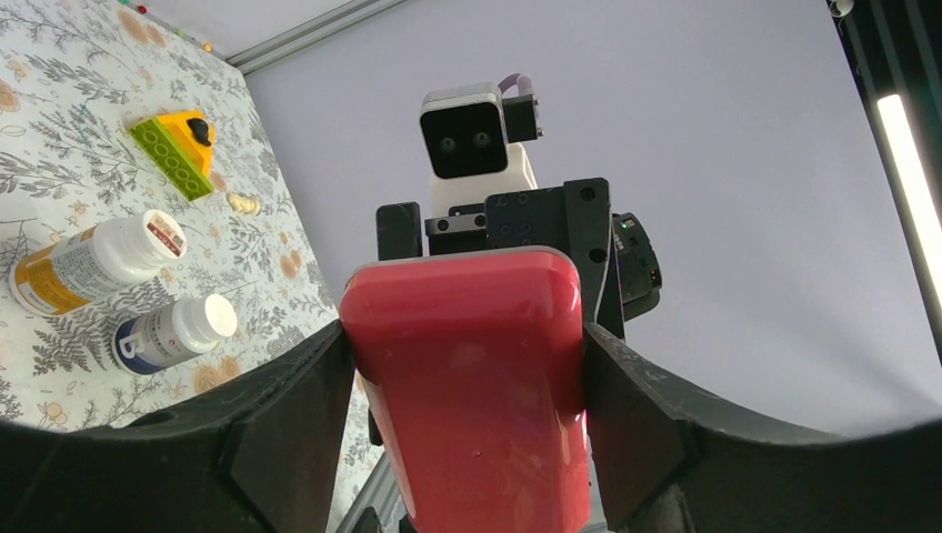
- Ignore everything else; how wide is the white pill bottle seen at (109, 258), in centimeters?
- 4.7 cm, roughly.
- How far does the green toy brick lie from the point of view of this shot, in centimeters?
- Approximately 51.2 cm.
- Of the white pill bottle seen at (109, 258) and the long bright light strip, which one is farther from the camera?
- The long bright light strip, by depth.
